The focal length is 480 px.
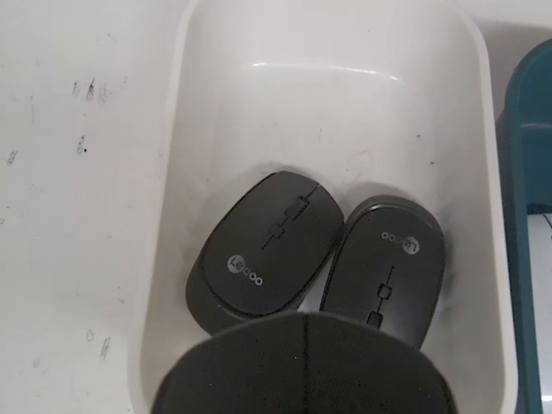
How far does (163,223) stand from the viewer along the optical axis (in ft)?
0.716

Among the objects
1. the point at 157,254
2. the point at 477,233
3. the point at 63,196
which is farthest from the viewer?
the point at 63,196

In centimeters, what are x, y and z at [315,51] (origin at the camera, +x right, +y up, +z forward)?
(2.5, 9.1, 31.0)

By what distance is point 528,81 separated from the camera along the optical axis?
10.39 inches

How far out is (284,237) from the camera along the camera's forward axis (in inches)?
9.86

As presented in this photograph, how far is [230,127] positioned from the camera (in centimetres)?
30.6

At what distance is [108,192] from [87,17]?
12.4 centimetres

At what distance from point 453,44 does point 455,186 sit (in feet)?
0.246

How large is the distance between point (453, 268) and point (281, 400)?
198 millimetres

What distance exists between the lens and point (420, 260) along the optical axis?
0.245m

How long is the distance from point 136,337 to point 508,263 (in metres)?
0.169

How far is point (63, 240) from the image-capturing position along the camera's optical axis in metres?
0.282

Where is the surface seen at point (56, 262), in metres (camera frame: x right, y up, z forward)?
(-0.123, -0.030, 0.278)

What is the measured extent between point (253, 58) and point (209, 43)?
0.127 feet

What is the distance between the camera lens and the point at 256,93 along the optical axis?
1.033 feet

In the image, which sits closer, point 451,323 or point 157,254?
point 157,254

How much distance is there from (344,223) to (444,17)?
0.395 feet

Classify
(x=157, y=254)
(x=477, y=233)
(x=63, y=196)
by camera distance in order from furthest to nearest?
(x=63, y=196)
(x=477, y=233)
(x=157, y=254)

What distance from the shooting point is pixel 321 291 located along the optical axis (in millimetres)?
261

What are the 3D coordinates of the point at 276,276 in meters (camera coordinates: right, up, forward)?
(0.001, -0.034, 0.241)

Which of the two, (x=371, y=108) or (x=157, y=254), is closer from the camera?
(x=157, y=254)

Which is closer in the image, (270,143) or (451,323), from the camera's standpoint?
(451,323)

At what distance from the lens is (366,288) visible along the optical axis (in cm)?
24.2
